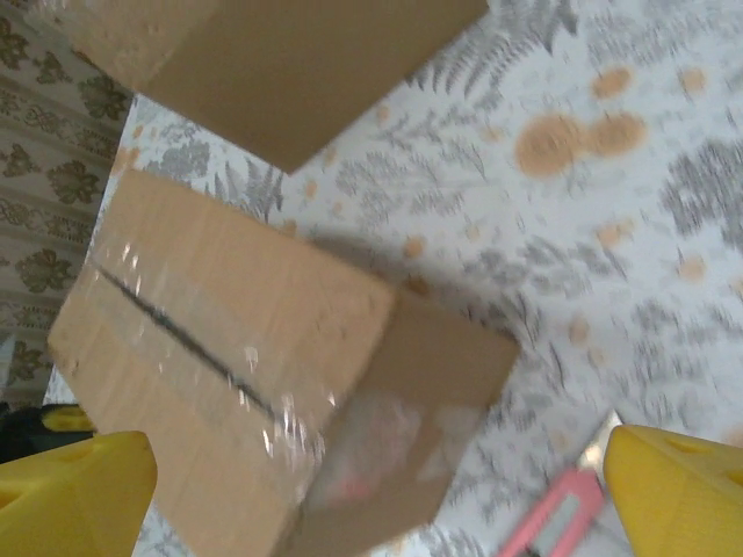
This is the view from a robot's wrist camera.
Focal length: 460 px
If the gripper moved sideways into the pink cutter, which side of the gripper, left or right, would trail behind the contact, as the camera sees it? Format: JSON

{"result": "left"}

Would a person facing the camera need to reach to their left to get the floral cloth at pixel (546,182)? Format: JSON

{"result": "yes"}

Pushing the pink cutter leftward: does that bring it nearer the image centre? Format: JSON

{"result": "yes"}

